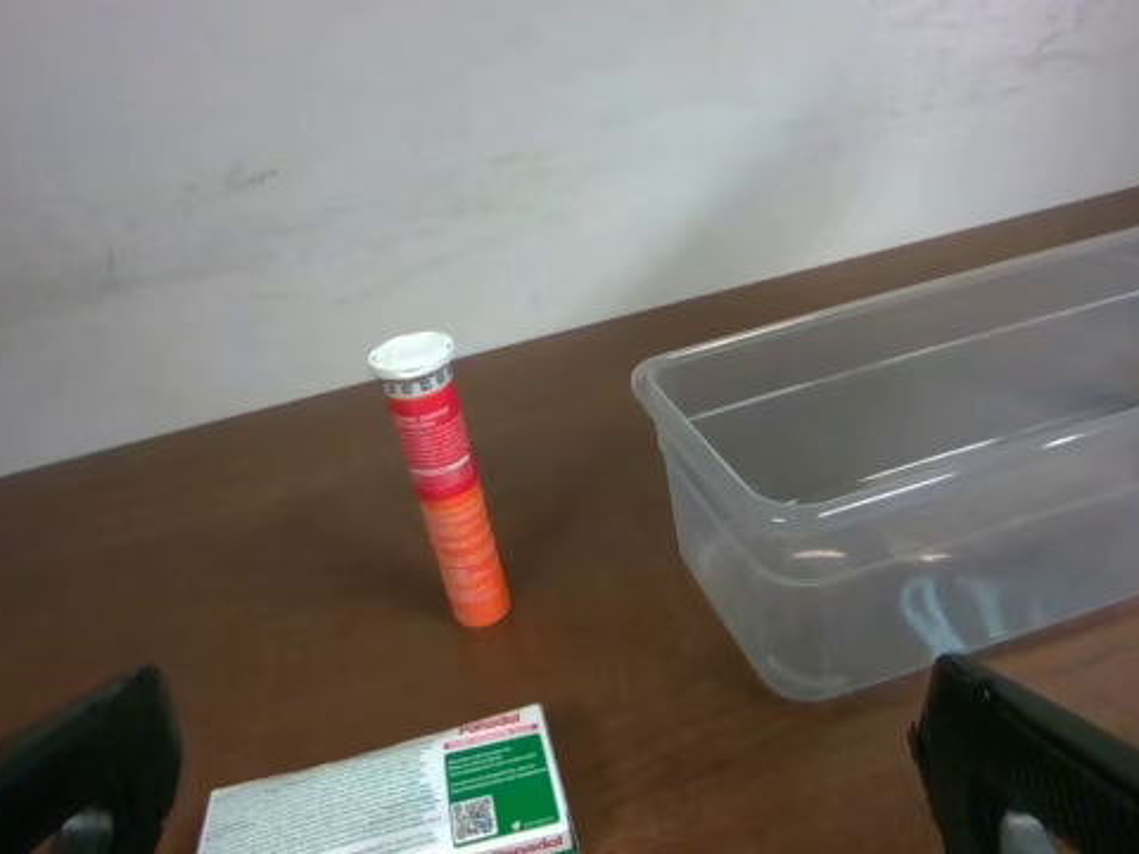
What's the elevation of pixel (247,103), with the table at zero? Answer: 8.6 inches
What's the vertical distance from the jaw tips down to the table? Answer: 6.8 inches
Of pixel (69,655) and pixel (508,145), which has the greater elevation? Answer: pixel (508,145)
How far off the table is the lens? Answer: 9.8 inches
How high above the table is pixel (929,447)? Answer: 0.6 inches
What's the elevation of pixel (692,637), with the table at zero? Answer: 0.0 inches
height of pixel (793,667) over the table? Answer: 0.9 inches
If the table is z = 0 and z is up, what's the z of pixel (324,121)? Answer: 7.8 inches
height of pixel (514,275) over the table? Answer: 2.2 inches
